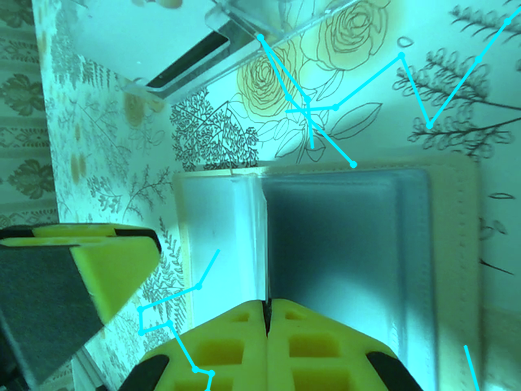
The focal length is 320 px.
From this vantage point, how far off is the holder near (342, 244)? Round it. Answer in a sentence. The z-distance from the camera to the holder near (342, 244) is 0.11 m.
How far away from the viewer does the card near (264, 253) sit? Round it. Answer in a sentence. Seen from the camera, the card near (264, 253) lies at a depth of 0.14 m.
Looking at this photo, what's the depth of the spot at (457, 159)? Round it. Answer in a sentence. The spot at (457, 159) lies at roughly 0.08 m from the camera.
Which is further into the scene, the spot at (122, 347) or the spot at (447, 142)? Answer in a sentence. Comparing the spot at (122, 347) with the spot at (447, 142), the object at greater depth is the spot at (122, 347).
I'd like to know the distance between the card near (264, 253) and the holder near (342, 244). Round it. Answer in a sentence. The Euclidean distance from the card near (264, 253) to the holder near (342, 244) measures 0.04 m.
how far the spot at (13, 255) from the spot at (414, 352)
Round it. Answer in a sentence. The distance separating the spot at (13, 255) and the spot at (414, 352) is roughly 0.14 m.
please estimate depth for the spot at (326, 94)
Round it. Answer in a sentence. The camera is separated from the spot at (326, 94) by 0.11 m.
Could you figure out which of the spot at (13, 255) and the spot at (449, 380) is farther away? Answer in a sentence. Of the spot at (13, 255) and the spot at (449, 380), the one with the larger depth is the spot at (13, 255).
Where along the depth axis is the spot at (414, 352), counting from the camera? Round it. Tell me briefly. The scene depth at the spot at (414, 352) is 0.10 m.
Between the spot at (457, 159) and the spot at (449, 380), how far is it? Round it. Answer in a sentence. The distance separating the spot at (449, 380) and the spot at (457, 159) is roughly 0.07 m.
